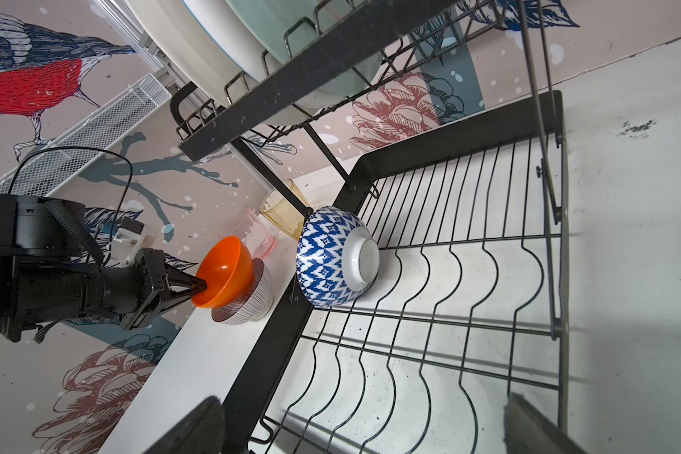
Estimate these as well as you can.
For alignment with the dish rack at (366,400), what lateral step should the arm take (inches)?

0.2 inches to the right

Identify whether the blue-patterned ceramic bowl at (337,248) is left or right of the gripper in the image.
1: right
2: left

2

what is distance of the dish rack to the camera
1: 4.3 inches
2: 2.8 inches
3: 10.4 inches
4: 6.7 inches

3

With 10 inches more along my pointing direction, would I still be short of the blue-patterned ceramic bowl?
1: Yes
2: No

2

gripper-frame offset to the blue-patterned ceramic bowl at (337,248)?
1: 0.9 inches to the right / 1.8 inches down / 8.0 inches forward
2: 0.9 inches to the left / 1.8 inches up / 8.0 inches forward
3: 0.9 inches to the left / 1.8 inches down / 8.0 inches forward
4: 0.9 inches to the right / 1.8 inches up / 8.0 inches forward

3

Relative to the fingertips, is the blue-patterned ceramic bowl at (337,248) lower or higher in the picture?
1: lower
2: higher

2

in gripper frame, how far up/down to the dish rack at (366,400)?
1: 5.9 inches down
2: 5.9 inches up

1

